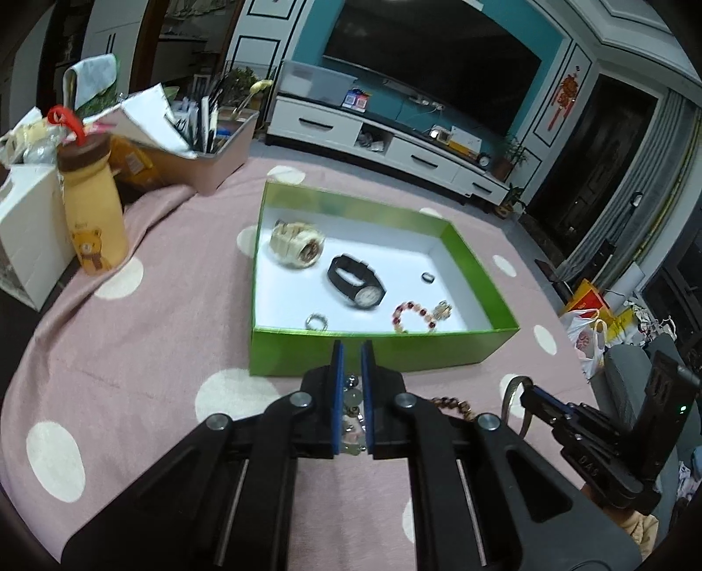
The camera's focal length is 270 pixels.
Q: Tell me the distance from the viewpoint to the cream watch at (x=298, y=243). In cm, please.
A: ~28.5 cm
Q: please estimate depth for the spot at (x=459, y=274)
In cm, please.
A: ~36.4 cm
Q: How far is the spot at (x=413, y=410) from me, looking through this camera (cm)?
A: ~7.4 cm
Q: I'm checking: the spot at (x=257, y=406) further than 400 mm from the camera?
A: no
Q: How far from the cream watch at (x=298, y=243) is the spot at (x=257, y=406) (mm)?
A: ~170 mm
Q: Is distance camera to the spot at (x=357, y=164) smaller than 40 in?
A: no
